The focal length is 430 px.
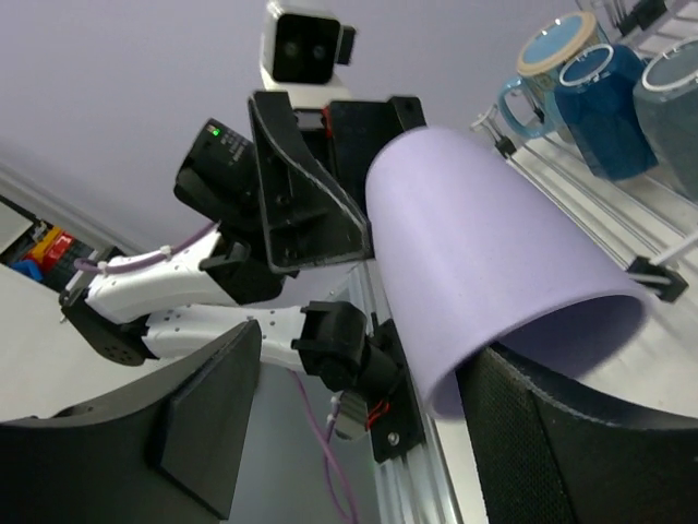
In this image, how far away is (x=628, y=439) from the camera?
0.173ft

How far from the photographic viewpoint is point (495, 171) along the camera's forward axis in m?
0.155

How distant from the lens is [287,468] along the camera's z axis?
62.7 centimetres

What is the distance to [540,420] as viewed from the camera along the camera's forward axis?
0.256 ft

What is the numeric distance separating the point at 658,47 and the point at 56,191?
87.5cm

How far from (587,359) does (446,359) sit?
0.193 ft

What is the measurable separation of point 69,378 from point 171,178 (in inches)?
83.16

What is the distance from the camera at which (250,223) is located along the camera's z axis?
33.4 cm

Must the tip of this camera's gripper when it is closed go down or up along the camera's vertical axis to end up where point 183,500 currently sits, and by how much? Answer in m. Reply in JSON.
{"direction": "down", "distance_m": 0.027}

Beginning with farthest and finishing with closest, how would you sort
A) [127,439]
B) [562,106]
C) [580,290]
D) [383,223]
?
[562,106]
[383,223]
[580,290]
[127,439]

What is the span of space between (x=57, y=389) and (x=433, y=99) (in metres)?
2.413

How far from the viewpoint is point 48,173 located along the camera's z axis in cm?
64.6

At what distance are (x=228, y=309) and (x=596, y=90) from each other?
1.418ft

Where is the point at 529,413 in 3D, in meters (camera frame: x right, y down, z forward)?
(0.034, 0.028, 0.083)

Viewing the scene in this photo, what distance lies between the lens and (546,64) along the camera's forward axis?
1.393 ft

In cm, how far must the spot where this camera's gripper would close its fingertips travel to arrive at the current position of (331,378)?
36.0

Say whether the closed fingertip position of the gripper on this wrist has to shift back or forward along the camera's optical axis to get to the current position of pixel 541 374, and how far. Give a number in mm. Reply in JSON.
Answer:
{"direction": "back", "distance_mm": 55}

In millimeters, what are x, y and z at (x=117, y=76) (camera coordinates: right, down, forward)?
(-329, -262, 580)

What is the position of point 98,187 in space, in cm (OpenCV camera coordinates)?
(-40.8, -12.8, 66.8)

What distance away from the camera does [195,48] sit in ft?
1.876

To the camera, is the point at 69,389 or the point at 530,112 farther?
the point at 69,389

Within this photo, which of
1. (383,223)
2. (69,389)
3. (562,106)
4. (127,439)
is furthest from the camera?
(69,389)

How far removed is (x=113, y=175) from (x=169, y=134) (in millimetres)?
115

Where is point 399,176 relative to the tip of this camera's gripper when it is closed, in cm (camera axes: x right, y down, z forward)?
(1.8, -5.3, 1.6)

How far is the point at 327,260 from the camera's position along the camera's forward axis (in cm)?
20.4

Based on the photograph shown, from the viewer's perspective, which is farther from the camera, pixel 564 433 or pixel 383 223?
pixel 383 223

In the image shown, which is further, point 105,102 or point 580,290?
point 105,102
